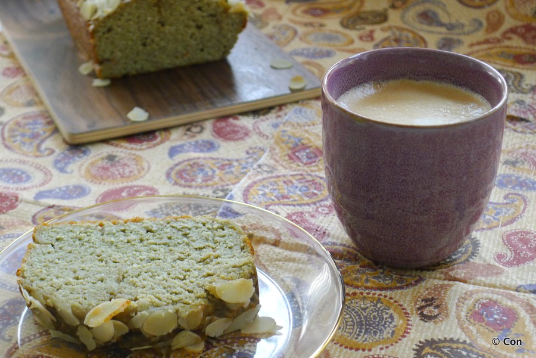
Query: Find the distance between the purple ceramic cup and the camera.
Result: 42.8 centimeters.
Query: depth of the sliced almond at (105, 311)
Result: 41.2 centimeters.
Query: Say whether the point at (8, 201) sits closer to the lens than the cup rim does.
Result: No.
